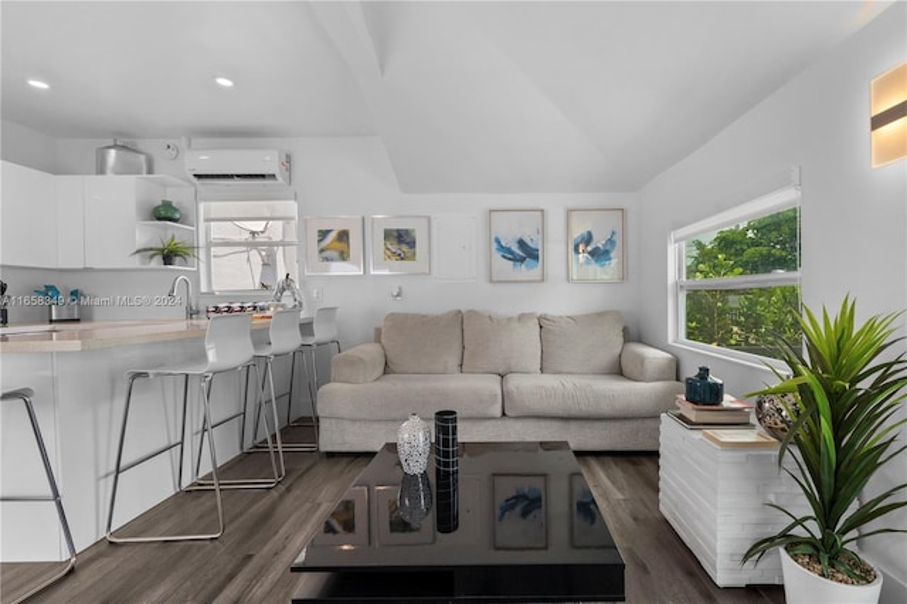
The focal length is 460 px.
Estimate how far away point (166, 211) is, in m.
4.043
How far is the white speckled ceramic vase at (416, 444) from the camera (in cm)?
167.1
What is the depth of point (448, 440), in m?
1.690
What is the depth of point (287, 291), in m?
4.008
